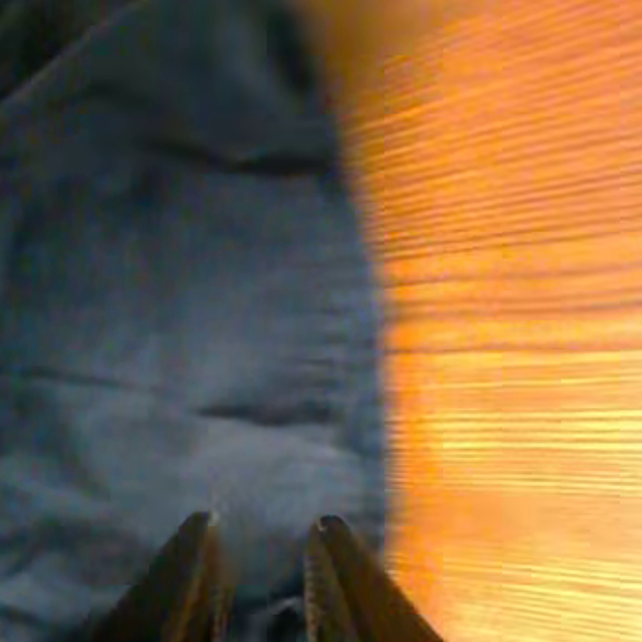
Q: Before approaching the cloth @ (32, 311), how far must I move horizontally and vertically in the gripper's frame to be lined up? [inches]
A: Move the gripper 3.7 in to the left and 1.0 in down.
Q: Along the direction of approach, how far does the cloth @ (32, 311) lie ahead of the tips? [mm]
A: The cloth @ (32, 311): 151 mm.
